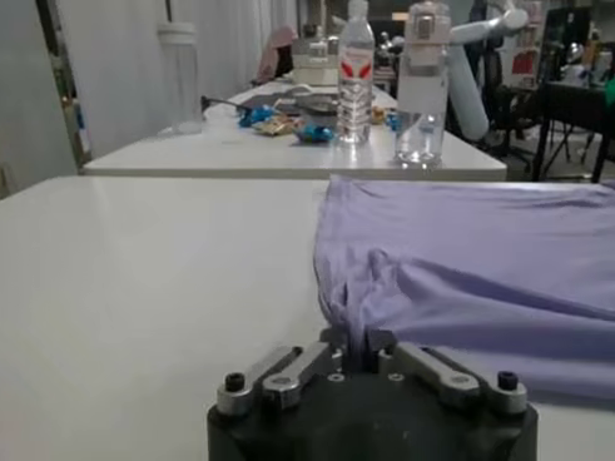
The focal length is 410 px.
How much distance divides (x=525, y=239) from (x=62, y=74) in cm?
66.1

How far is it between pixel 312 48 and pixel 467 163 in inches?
69.71

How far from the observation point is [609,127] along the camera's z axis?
200.3 cm

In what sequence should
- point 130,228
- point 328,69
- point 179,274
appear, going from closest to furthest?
point 179,274
point 130,228
point 328,69

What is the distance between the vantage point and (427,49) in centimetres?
52.8

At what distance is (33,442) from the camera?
0.184m

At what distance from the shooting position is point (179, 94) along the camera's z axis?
82.8 centimetres

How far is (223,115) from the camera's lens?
1.037 m

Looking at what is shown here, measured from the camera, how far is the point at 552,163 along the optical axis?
3242 millimetres

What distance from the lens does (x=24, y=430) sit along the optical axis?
7.50 inches

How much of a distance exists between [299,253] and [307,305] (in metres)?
0.075

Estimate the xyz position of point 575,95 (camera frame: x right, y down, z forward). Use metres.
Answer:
(1.503, -0.754, 2.191)

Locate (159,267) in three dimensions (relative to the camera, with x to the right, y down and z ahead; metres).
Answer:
(-0.114, 0.029, 0.328)

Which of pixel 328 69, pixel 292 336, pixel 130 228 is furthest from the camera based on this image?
pixel 328 69

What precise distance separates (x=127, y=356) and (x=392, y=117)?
2.637 ft

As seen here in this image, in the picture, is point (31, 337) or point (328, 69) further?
point (328, 69)

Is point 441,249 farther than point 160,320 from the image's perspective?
Yes

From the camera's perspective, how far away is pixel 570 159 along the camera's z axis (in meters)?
3.389

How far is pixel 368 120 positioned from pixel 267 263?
1.559 feet

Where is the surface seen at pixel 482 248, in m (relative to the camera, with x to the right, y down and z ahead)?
(0.142, 0.015, 0.323)

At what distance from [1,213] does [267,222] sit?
271 millimetres

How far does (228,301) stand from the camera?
11.13 inches

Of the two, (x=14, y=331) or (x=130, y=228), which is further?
(x=130, y=228)
